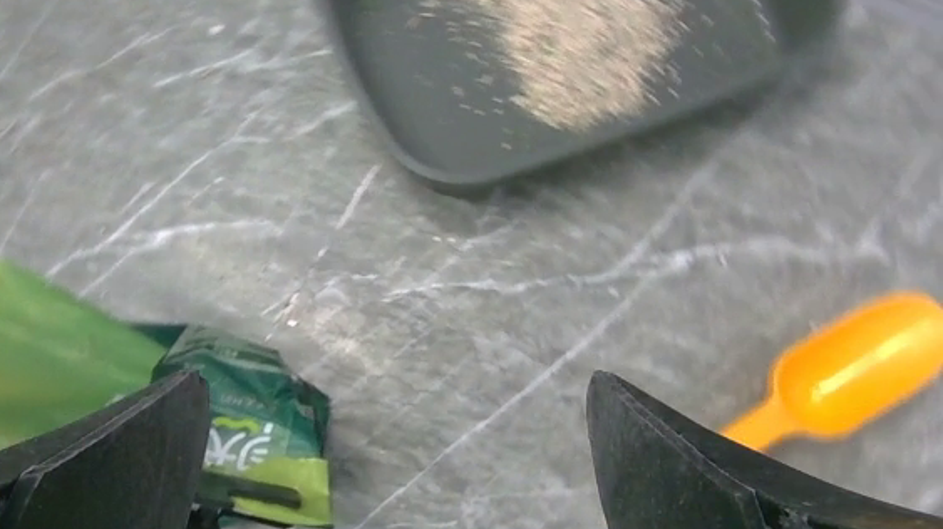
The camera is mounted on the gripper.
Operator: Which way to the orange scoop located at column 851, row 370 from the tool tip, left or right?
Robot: That's right.
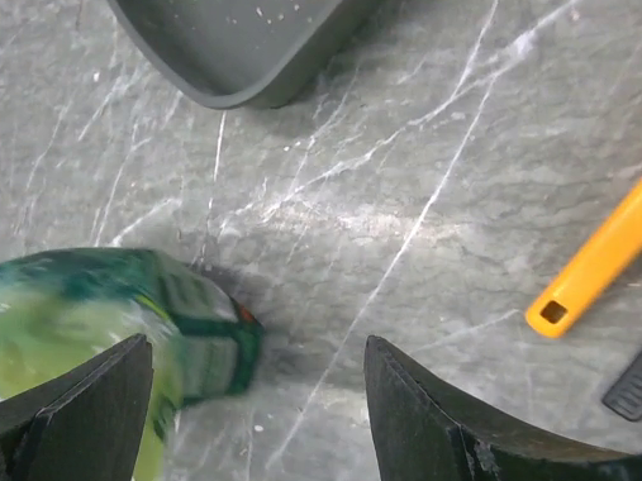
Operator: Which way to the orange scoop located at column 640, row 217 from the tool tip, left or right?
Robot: That's right.
